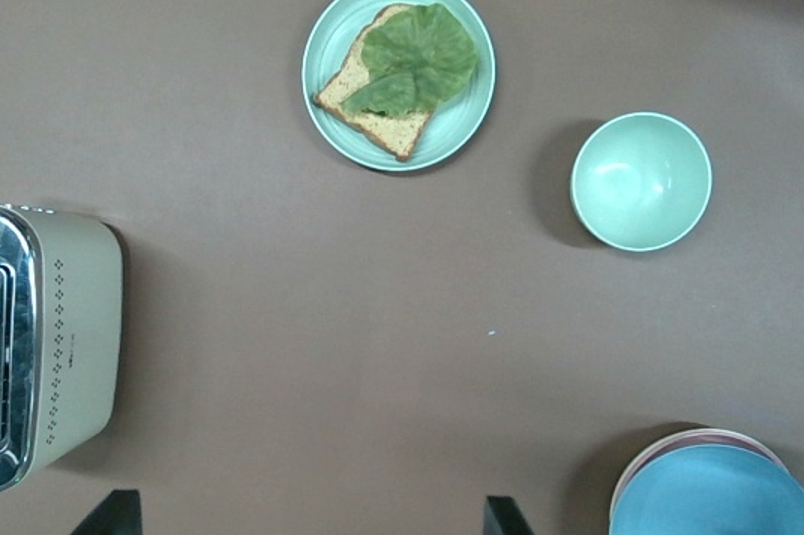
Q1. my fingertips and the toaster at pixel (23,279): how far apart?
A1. approx. 41.6cm

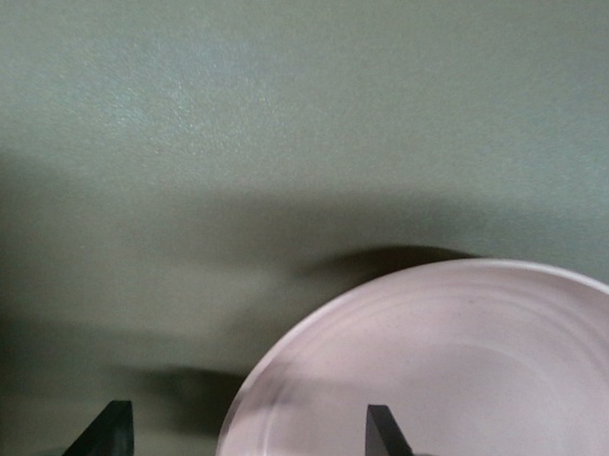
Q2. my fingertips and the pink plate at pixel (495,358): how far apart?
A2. approx. 10.7cm

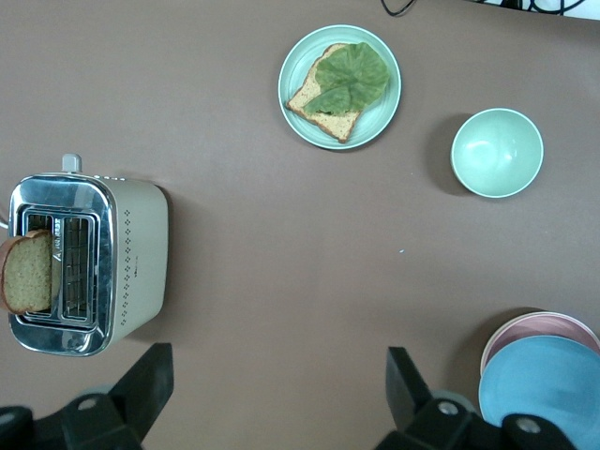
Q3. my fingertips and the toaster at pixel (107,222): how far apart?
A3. approx. 40.6cm

